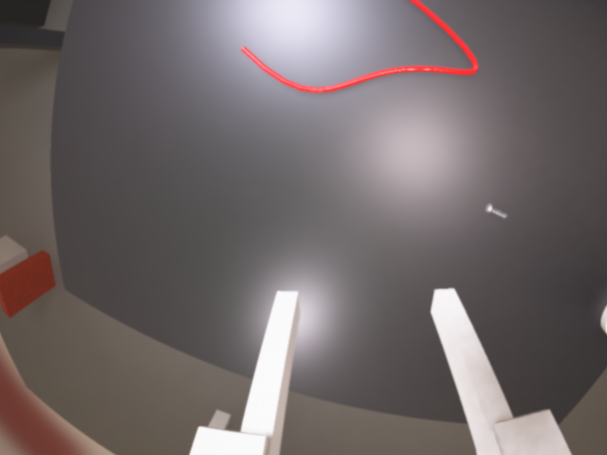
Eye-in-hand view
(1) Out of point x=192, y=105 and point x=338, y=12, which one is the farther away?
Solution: point x=192, y=105
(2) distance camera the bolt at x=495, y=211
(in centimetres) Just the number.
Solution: 33.1
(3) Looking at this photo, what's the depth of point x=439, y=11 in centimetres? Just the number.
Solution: 27.7
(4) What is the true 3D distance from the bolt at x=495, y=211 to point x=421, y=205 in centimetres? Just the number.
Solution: 9.5
